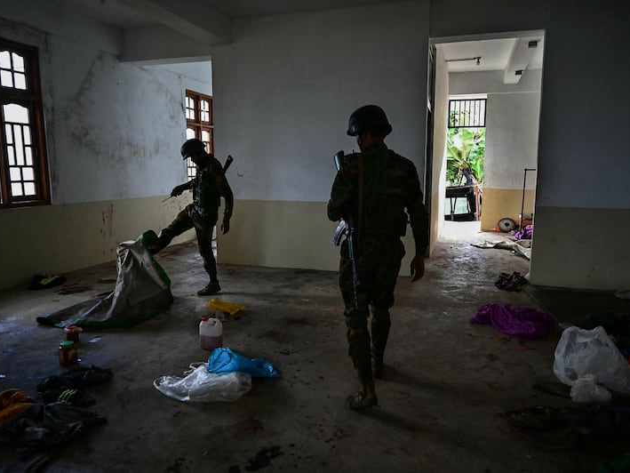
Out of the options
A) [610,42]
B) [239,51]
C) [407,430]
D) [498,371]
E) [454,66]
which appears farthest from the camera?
[454,66]

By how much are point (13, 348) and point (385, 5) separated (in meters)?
5.03

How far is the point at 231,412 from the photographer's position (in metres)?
2.40

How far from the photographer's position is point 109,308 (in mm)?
3781

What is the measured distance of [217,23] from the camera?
5.45m

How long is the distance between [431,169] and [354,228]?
4106 mm

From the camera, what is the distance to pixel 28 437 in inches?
81.7

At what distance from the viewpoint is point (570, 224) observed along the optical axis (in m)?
4.88

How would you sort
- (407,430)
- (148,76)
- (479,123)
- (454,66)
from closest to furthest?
1. (407,430)
2. (148,76)
3. (454,66)
4. (479,123)

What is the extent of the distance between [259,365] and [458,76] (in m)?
8.18

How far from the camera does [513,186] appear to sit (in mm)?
9074

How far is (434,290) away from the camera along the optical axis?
4827 millimetres

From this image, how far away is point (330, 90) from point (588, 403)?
14.2 ft

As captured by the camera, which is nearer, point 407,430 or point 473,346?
point 407,430

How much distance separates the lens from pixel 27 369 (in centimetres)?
291

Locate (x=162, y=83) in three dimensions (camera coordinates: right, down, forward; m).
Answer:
(-2.52, -2.52, 7.28)

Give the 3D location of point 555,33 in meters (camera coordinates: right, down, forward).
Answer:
(2.56, -2.16, 4.70)

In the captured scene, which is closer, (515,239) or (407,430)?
(407,430)

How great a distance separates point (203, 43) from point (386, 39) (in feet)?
8.25

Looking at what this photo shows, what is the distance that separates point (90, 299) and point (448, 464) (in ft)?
12.5

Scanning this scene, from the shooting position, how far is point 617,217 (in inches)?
188

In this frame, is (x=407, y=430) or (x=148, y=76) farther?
(x=148, y=76)

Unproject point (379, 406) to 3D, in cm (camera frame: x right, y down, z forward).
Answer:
(36, 94, 245)
